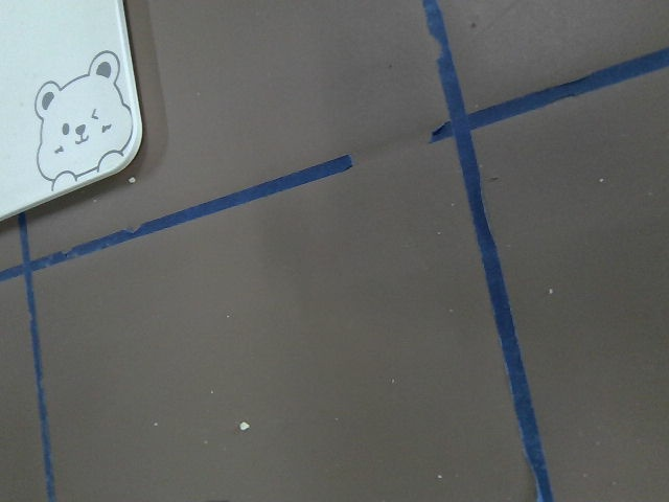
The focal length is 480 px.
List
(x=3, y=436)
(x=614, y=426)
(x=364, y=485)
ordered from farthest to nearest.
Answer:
(x=3, y=436)
(x=364, y=485)
(x=614, y=426)

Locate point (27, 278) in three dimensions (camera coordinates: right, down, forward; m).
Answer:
(-0.282, 0.027, 0.441)

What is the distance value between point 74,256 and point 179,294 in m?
0.12

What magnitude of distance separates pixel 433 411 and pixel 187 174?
0.25 m

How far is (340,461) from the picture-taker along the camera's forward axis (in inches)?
12.50

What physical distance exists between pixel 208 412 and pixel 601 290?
27.6 cm

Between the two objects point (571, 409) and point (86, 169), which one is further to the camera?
point (86, 169)

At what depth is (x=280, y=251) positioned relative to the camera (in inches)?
13.46

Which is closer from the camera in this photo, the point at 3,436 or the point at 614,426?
the point at 614,426

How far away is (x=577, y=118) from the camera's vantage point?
0.27m

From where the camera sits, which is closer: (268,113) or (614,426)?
(614,426)

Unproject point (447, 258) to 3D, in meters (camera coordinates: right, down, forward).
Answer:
(0.069, 0.006, 0.297)

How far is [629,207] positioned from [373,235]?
0.478ft

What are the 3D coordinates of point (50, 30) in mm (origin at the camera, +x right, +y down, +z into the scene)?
(-262, -201, 442)

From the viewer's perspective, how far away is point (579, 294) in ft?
0.88

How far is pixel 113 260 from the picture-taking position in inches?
15.84

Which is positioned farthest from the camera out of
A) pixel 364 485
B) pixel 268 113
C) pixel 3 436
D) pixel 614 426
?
pixel 3 436

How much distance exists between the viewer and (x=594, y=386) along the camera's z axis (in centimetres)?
26.3

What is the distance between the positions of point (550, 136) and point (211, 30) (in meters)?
0.26

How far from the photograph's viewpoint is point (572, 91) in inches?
10.80

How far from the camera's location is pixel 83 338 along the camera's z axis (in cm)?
41.1

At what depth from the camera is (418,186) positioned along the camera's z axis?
30.6 centimetres

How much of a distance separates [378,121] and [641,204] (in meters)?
0.16
